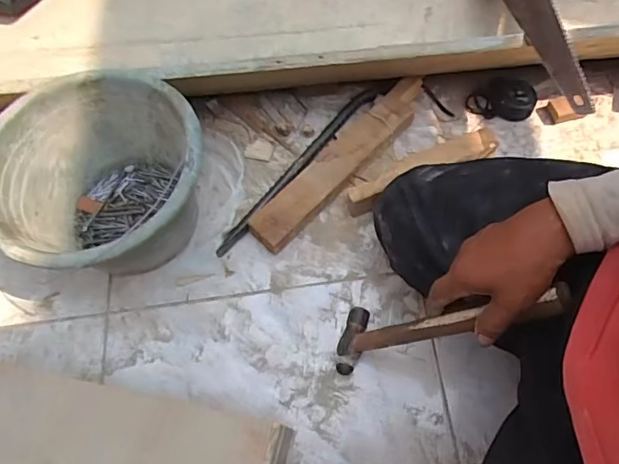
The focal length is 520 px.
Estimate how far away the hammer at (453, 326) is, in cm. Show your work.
Opposite edges: (335, 352), (567, 286)
True span across the view ≈ 24.5 cm
Span in pixels = sqrt((567 - 335)^2 + (352 - 286)^2) = 241 px
Depth = focal length * true span / span in pixels = 520 * 24.5 / 241 = 52.9 cm
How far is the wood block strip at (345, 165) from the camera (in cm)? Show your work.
Opposite edges: (259, 240), (422, 79)
True span across the view ≈ 32.7 cm
Span in pixels = sqrt((422 - 259)^2 + (240 - 79)^2) = 229 px
Depth = focal length * true span / span in pixels = 520 * 32.7 / 229 = 74.3 cm
